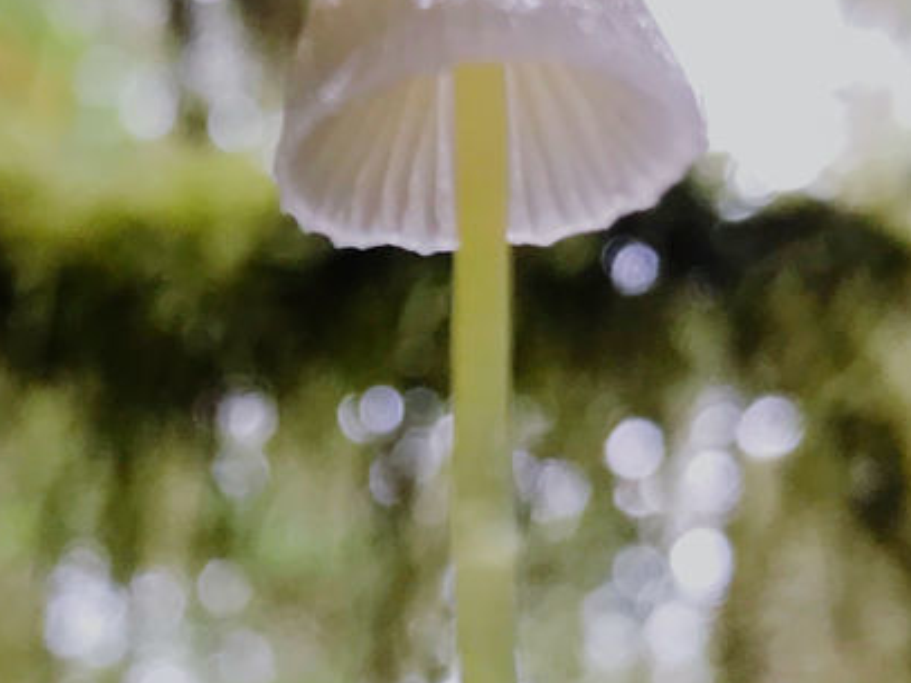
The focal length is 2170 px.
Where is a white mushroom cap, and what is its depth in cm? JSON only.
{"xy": [480, 16], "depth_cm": 6.5}
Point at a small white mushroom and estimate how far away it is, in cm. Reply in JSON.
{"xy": [484, 164], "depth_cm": 7.0}
